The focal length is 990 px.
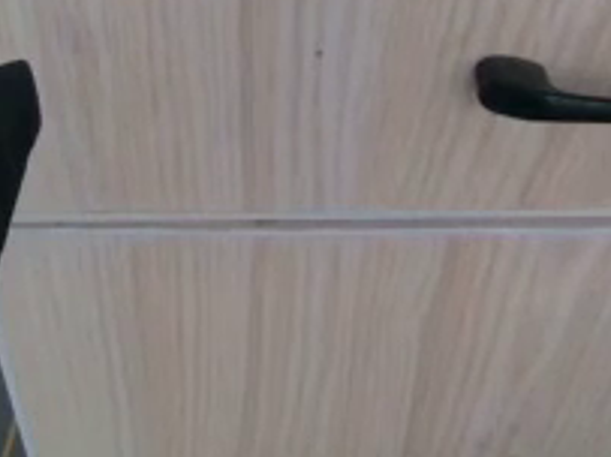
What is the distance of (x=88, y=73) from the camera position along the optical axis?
11.09 inches

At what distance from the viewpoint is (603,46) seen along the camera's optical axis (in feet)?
0.913

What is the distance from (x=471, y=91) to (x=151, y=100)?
0.093 m

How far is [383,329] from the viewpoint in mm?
382

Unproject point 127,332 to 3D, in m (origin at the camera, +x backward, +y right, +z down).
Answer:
(-0.377, -0.065, 0.037)

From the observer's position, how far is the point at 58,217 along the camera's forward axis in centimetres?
32.9

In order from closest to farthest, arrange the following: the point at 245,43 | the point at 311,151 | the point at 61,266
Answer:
1. the point at 245,43
2. the point at 311,151
3. the point at 61,266

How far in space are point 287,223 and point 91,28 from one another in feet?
0.320

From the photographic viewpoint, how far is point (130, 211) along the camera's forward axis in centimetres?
32.7

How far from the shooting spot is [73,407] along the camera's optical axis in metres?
0.416

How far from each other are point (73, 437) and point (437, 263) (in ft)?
0.597

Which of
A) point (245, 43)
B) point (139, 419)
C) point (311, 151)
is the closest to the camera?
point (245, 43)

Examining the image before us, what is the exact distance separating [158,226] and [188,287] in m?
0.033

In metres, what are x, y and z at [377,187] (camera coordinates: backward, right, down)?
(-0.321, 0.024, -0.014)

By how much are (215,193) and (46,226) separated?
57mm

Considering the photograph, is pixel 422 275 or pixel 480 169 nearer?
pixel 480 169

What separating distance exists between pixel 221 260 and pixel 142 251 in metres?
0.027

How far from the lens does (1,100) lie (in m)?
0.123

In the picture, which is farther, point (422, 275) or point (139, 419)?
point (139, 419)

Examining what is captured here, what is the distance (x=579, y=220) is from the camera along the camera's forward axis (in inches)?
13.31

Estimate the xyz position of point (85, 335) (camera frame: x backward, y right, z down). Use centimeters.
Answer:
(-37.8, -8.0, 3.8)

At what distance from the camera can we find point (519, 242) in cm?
34.6
